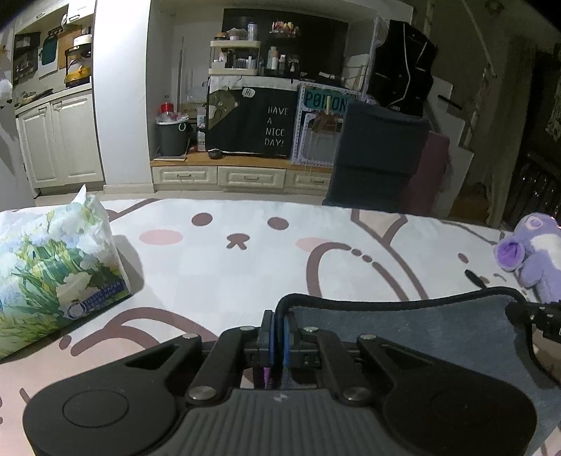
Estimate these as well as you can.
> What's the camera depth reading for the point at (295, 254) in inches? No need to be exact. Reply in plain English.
10 inches from the camera.
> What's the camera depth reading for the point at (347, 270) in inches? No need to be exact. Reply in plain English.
10 inches from the camera.
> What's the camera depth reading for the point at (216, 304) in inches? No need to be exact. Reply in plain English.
8 inches from the camera.
